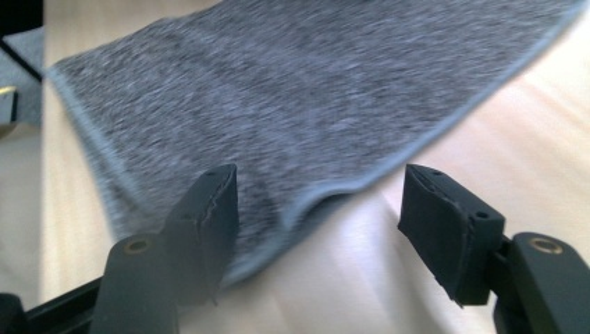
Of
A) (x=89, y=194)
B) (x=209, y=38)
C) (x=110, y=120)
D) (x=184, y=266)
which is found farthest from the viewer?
(x=209, y=38)

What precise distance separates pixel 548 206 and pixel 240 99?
0.140 m

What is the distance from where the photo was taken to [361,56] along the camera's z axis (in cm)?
16.4

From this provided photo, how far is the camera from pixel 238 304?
4.11 inches

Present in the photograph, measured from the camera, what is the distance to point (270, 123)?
0.140 meters

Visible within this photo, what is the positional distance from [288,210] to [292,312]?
0.034 meters

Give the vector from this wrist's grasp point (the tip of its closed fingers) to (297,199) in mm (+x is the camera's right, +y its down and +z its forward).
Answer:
(-8, 3, -3)

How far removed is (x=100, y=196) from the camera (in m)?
0.126

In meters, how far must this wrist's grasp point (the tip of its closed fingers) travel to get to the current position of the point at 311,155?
0.020

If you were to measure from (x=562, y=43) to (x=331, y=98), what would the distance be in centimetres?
12.6

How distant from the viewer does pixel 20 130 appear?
0.294 meters

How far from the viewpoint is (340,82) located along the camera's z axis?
15.5cm

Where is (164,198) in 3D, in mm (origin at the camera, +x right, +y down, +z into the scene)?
(-49, 12, 114)

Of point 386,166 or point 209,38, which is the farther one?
point 209,38

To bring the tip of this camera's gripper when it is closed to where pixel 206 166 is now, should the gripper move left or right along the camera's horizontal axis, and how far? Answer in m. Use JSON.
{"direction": "left", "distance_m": 0.045}

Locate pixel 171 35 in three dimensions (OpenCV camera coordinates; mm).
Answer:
(-77, -84, 190)

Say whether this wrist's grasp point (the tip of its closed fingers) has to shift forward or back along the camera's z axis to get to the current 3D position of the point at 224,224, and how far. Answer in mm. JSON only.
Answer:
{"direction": "back", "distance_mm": 26}

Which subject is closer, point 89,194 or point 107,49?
point 89,194

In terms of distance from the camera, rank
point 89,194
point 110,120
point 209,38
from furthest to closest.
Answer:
point 209,38
point 110,120
point 89,194

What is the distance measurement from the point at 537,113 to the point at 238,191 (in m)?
0.137

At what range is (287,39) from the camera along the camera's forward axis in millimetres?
178

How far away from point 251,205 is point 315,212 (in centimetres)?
2.7

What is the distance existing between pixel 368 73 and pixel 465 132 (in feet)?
0.183

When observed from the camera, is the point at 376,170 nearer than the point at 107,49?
Yes

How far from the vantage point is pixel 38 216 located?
0.663 ft

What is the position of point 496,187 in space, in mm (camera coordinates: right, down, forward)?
(80, 8, 119)

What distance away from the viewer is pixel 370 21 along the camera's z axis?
178 mm
